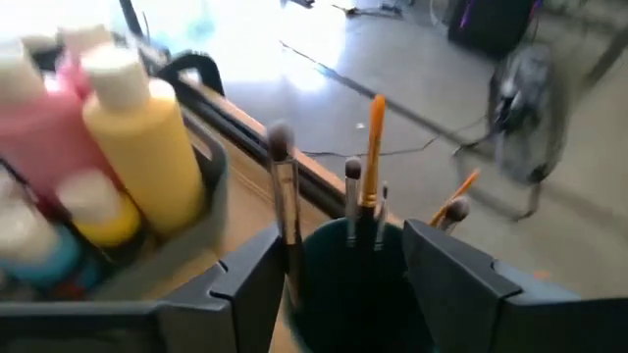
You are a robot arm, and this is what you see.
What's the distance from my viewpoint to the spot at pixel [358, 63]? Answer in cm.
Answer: It's roughly 218.3 cm from the lens.
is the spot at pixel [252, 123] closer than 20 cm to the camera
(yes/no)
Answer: no
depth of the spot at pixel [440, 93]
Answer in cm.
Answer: Somewhere near 199.5 cm.
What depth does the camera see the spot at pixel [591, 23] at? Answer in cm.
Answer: 264.2 cm, roughly.
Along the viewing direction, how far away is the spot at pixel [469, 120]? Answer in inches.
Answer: About 72.3 in.
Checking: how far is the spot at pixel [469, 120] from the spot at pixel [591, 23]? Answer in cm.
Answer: About 188.0 cm apart.
